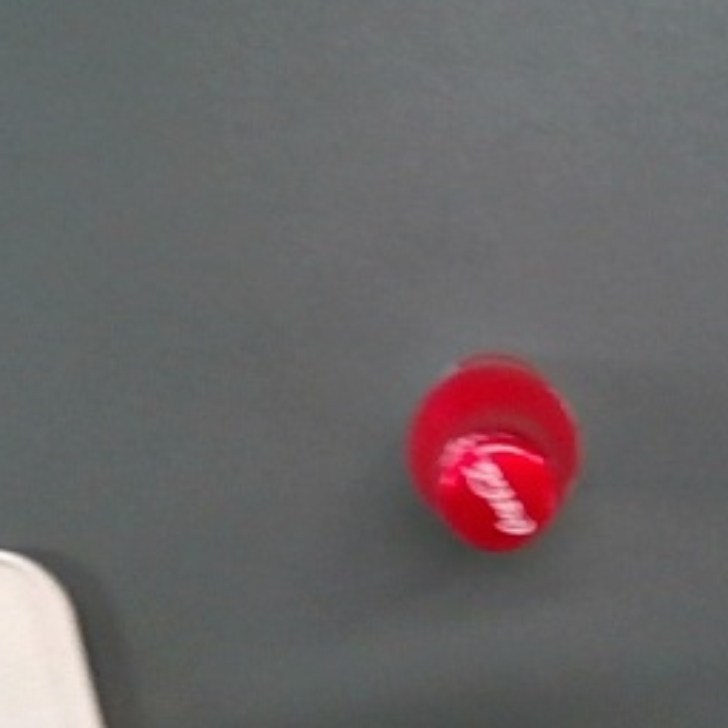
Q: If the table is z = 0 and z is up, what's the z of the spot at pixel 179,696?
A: 0 millimetres
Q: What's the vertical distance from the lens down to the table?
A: 429 millimetres
